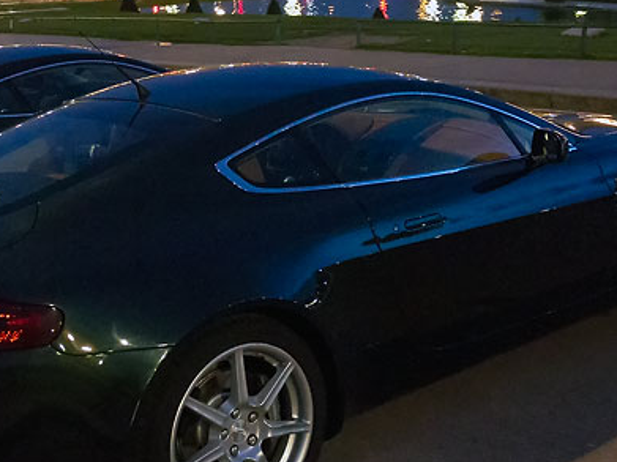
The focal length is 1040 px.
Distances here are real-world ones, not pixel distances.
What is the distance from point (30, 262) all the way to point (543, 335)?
2.42 m

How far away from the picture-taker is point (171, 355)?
124 inches

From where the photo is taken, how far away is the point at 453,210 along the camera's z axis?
4.13 meters

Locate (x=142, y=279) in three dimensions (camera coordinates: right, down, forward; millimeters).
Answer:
(-509, 150, 3175)

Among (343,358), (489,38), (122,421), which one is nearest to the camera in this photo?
(122,421)

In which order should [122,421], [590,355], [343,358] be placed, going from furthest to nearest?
[590,355] → [343,358] → [122,421]

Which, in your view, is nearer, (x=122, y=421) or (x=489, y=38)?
(x=122, y=421)

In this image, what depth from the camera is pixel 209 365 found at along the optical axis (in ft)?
10.7

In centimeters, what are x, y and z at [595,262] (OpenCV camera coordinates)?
(127, 14, 475)

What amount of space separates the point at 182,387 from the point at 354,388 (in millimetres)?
824

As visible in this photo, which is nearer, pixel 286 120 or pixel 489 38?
pixel 286 120

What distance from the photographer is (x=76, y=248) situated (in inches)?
125

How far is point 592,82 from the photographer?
14170 mm

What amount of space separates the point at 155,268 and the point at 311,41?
62.1ft

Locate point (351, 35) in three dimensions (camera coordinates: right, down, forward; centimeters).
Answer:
(91, -420, 2230)

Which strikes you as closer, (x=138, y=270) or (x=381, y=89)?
(x=138, y=270)

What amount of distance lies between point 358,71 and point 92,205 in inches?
62.0

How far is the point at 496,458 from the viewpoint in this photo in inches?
158

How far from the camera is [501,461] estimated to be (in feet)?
13.1

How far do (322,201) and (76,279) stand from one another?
1026 millimetres

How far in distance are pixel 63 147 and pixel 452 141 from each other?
66.2 inches

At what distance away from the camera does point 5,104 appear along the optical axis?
256 inches

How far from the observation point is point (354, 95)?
4201 millimetres
